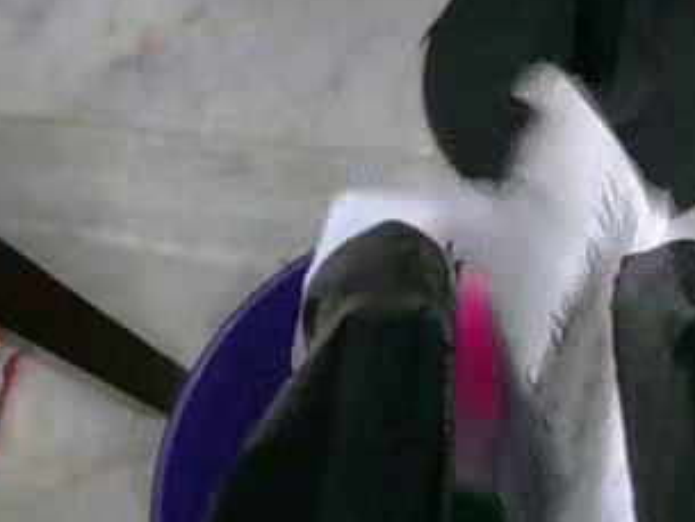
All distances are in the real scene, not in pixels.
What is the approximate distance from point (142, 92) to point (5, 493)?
0.351 metres

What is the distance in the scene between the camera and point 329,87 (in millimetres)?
815

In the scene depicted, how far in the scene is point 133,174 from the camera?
0.820 metres

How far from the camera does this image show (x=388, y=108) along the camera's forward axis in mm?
799

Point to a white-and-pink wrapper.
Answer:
[559,238]

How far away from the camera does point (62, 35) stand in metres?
0.878

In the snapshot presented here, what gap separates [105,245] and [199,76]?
0.561 ft

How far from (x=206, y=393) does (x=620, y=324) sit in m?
0.371

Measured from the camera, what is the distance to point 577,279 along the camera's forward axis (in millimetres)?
95

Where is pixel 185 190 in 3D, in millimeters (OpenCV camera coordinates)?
(-136, -60, 807)

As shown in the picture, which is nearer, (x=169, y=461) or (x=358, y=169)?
(x=169, y=461)

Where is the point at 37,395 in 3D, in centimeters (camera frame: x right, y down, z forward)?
(-24.9, 10.9, 78.8)

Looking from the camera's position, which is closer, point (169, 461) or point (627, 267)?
point (627, 267)

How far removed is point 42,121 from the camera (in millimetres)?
851

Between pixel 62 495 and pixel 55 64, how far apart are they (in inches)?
14.96

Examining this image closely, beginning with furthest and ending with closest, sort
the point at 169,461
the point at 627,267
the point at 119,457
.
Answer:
the point at 119,457
the point at 169,461
the point at 627,267

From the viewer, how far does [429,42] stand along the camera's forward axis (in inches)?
31.95

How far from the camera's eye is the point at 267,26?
84.6 centimetres
